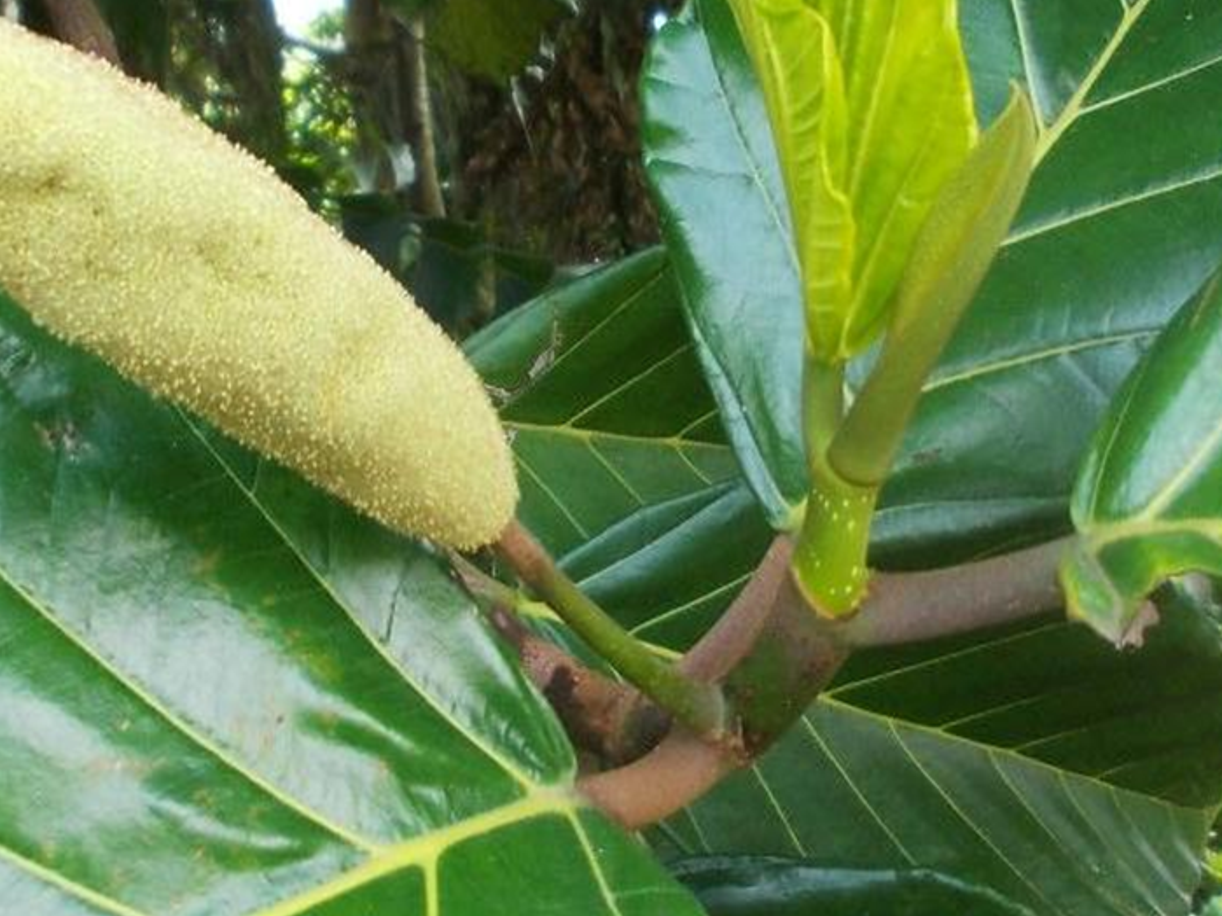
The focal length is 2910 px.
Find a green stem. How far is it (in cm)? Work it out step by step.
Location: (831, 499)
Edges: (822, 357), (836, 614)
Apparent size = sqrt((836 - 822)^2 + (614 - 357)^2) = 257 px
Actual size: about 4.3 cm
Distance = focal length * actual size / apparent size = 2910 * 4.3 / 257 = 48.7 cm
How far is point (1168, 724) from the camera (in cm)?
71.4
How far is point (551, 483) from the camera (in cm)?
75.1
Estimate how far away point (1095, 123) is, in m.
0.639
